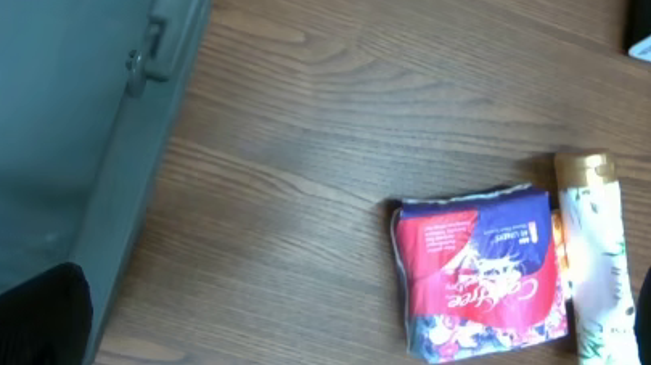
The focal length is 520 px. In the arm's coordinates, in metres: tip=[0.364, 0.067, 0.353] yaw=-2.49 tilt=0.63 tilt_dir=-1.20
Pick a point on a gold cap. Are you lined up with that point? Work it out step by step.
Gold cap: pixel (585, 169)
Spot straight below the gripper: (266, 209)
Gap right in the image ≈ 0.262 m
Gap up in the image ≈ 0.035 m
Image right, in the arm's axes = (cos(yaw), sin(yaw)) = (cos(-2.49), sin(-2.49)) = (-0.795, -0.606)
Image up, in the arm's axes = (-sin(yaw), cos(yaw)) = (0.606, -0.795)
Move = gap right * image right + gap up * image up = 0.262 * (-0.795, -0.606) + 0.035 * (0.606, -0.795) = (-0.187, -0.187) m
New position = tip + move = (0.364, 0.067) + (-0.187, -0.187) = (0.177, -0.120) m
Distance to move = sqrt((-0.187)^2 + (-0.187)^2) = 0.264 m
Lined up (within 0.02 m)? 0.264 >= 0.02, so no
